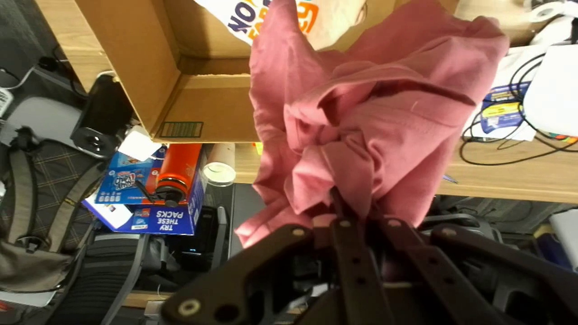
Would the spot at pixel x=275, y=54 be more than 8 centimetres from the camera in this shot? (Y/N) Y
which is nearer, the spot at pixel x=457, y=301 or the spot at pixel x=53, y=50 the spot at pixel x=457, y=301
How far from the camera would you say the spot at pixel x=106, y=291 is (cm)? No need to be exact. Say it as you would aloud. two hundred centimetres
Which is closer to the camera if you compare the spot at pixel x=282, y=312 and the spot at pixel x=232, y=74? the spot at pixel x=282, y=312
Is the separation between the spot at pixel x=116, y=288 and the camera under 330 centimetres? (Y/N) Y
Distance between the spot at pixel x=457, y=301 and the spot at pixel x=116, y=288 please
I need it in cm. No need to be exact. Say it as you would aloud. two hundred thirty-three centimetres
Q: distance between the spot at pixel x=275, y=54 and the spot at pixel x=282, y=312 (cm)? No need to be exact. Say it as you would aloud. fifteen centimetres
